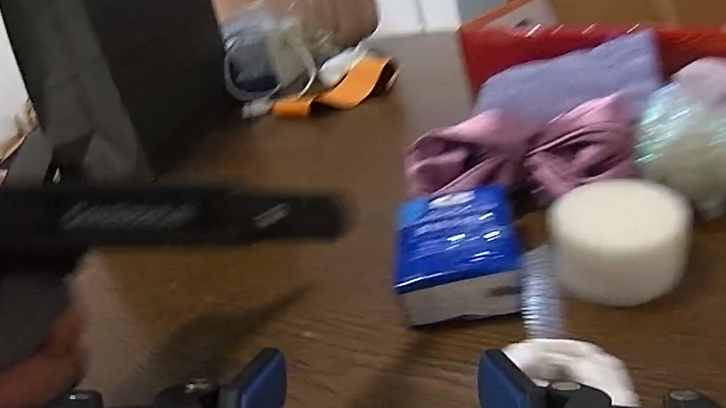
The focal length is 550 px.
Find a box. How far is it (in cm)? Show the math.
Location: (456, 267)
Opposite edges: (395, 263), (519, 248)
Span in the image = sqrt((519 - 395)^2 + (263 - 248)^2) = 125 px
Physical span: about 5.5 cm
Distance from the camera = focal length * physical span / span in the image = 550 * 5.5 / 125 = 24.2 cm
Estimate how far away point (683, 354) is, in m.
0.18
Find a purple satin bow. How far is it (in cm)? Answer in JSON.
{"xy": [586, 145], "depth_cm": 26.4}
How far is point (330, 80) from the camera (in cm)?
64.5
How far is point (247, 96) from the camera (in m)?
0.68
